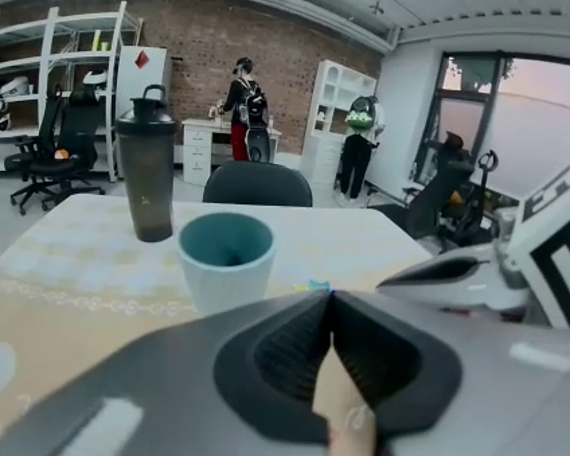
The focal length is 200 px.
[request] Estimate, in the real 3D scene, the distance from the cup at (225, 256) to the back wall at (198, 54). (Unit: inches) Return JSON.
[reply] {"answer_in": 123.4}
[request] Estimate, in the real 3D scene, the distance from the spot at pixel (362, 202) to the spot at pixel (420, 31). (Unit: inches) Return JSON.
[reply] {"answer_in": 113.3}
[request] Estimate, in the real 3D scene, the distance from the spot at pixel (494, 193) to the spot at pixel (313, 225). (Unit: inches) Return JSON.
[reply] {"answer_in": 113.4}
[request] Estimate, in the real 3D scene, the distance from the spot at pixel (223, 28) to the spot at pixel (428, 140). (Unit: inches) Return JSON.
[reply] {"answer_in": 135.9}
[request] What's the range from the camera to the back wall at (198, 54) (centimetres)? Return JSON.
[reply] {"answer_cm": 206.7}
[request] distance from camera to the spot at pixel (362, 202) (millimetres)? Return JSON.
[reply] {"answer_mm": 2706}
